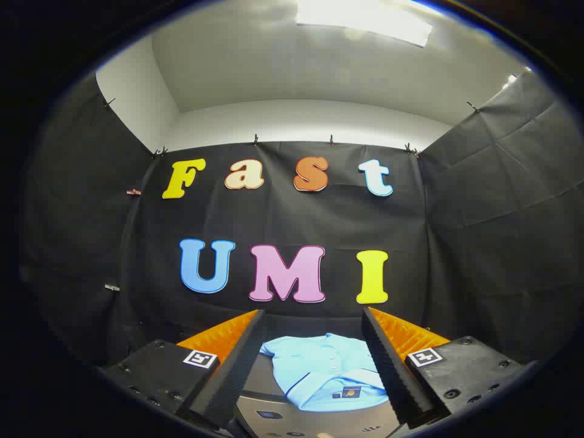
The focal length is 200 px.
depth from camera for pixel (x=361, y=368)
roughly 25.0 centimeters
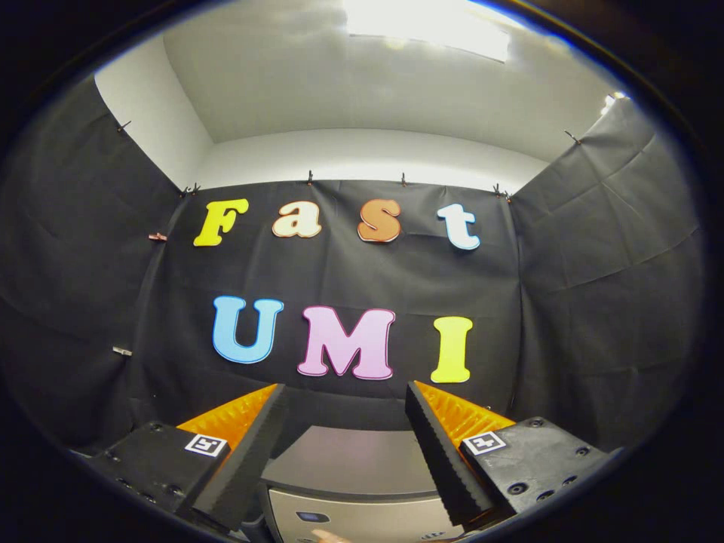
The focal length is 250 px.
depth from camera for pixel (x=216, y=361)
roughly 81.4 centimeters
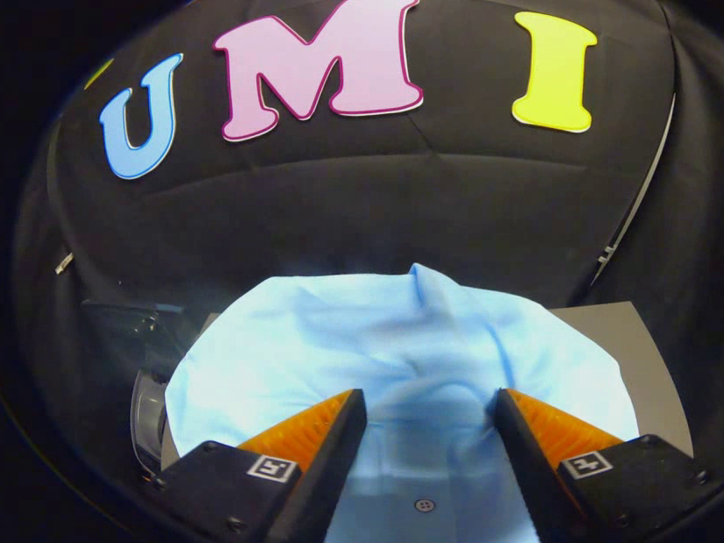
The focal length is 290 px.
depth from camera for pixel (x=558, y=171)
roughly 42.0 centimeters
